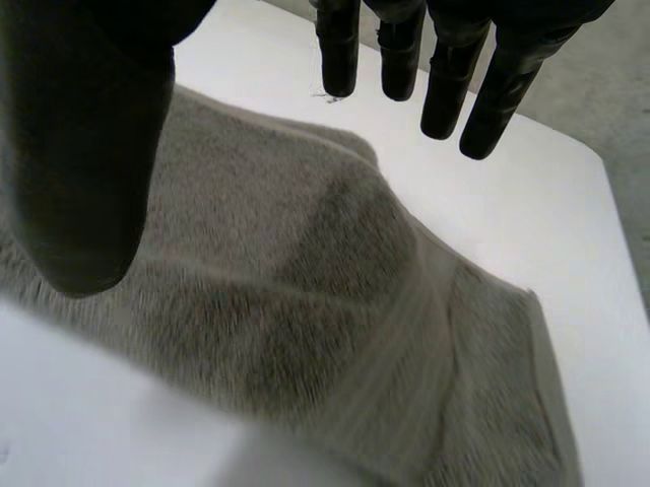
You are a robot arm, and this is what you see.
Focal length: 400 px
The spot at pixel [581, 142] has a depth from the camera of 58 centimeters.
Out of the spot at pixel [585, 115] and the spot at pixel [409, 195], closest to the camera is the spot at pixel [409, 195].
Going straight from the spot at pixel [581, 142] to the spot at pixel [630, 212] covers 14 centimeters.
The camera depth at the spot at pixel [630, 212] is 60 centimeters.
The estimated distance from the spot at pixel [640, 95] to the spot at pixel [409, 195] is 41 centimeters.
The camera sees the spot at pixel [640, 95] at a depth of 52 centimeters.
Looking through the camera, the spot at pixel [549, 103] is about 57 centimeters away.
The Euclidean distance from the spot at pixel [549, 103] to the spot at pixel [585, 115] measures 5 centimeters.
